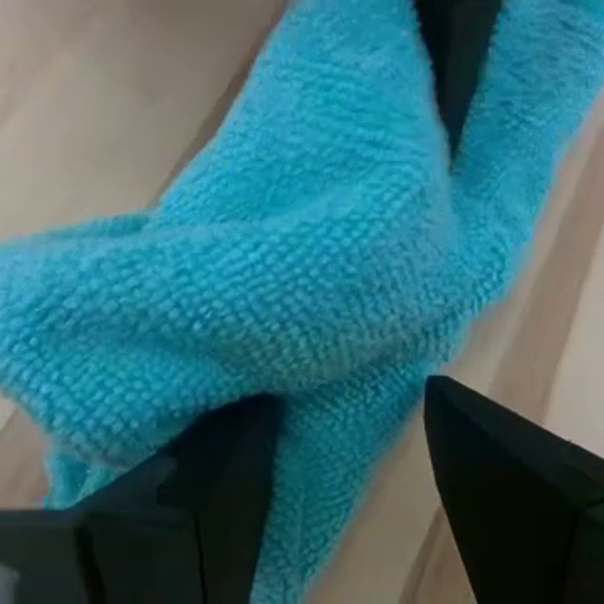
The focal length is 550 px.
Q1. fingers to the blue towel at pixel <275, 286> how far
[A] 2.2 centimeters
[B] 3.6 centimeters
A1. B

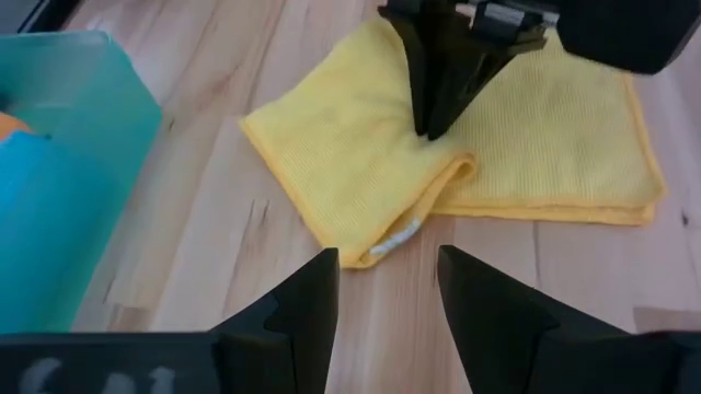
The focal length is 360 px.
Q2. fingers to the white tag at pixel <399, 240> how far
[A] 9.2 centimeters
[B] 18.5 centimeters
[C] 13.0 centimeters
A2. A

